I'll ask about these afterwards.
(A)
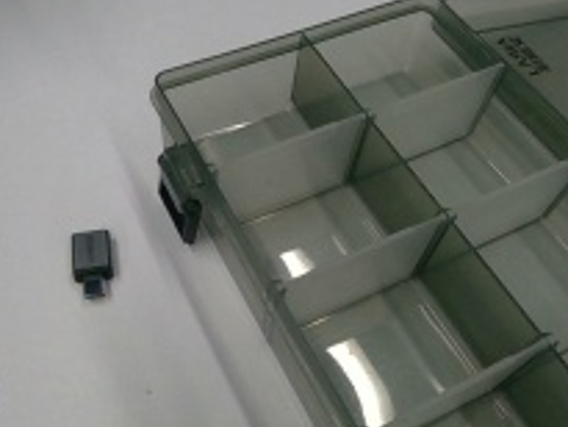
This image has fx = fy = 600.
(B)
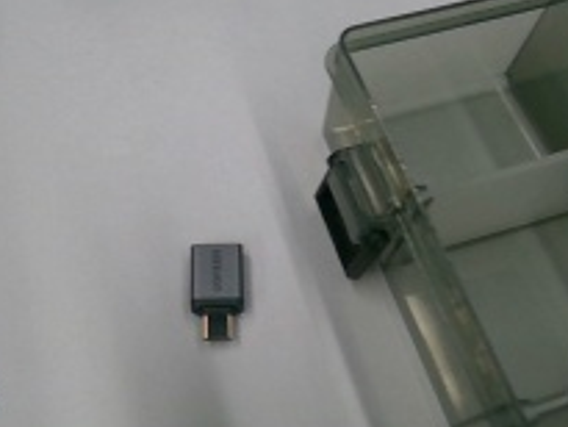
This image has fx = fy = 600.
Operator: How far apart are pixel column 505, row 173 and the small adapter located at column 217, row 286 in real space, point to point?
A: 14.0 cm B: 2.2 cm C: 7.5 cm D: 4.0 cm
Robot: C
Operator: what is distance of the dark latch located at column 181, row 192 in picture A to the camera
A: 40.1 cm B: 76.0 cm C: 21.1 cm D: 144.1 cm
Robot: C
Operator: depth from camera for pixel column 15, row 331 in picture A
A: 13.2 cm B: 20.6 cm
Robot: B
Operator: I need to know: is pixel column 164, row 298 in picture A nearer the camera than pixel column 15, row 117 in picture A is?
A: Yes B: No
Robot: A
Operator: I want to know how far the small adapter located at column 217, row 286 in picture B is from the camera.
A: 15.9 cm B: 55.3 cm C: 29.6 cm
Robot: A
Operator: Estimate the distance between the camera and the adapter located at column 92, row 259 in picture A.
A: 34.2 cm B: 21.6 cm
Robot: B
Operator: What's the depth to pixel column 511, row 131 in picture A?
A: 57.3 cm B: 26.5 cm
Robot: B
